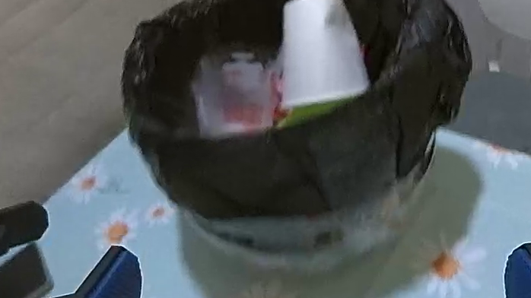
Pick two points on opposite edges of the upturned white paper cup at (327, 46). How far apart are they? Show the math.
Physical size ~ 7.0 cm
Edge pixels: (280, 56), (359, 41)
Size in pixels = sqrt((359 - 280)**2 + (56 - 41)**2) = 80 px
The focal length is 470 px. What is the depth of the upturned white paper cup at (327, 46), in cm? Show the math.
Distance = focal length * physical size / size in pixels = 470 * 7.0 / 80 = 41.1 cm
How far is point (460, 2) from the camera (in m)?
1.39
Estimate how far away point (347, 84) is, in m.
0.39
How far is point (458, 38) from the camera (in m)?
0.32
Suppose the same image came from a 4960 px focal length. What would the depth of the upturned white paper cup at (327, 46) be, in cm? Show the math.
Distance = focal length * physical size / size in pixels = 4960 * 7.0 / 80 = 434.0 cm
